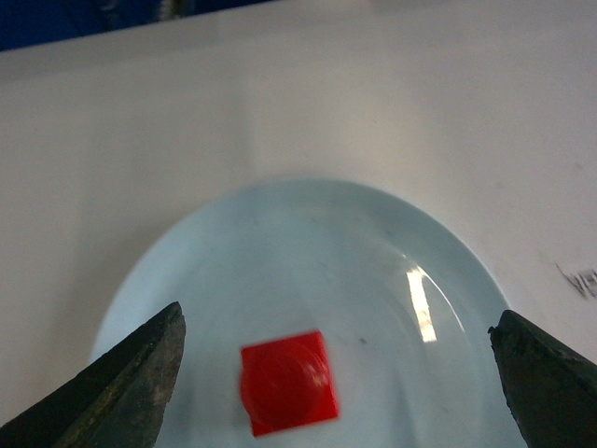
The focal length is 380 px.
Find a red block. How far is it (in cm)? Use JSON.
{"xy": [286, 381], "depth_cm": 11.8}
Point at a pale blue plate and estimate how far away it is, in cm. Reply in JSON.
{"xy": [373, 252], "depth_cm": 18.6}
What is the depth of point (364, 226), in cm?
18.9
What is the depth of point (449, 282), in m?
0.174
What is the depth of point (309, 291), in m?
0.183
